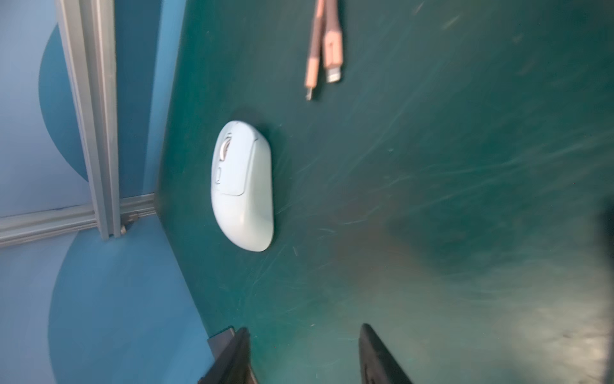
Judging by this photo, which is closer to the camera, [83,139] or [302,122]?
[302,122]

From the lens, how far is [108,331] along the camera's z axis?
0.393 metres

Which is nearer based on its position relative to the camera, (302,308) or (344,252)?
(344,252)

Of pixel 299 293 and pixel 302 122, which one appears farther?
pixel 299 293

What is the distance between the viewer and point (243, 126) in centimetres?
17.0

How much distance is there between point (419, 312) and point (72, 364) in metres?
0.543

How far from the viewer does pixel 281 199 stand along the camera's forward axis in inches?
7.21

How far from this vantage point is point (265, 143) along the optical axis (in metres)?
0.173

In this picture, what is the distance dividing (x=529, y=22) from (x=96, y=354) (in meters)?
0.610

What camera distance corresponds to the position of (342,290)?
0.159 m

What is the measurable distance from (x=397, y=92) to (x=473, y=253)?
79 millimetres

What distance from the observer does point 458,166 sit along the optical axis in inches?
3.75

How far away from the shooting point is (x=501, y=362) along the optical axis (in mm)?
101

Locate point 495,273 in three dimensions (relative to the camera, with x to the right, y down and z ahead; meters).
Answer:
(0.085, 0.027, 0.095)

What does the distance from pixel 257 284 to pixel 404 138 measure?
20.6 cm

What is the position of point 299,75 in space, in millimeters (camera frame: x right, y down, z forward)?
(-2, -82, 141)

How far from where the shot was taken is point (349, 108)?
0.403 ft
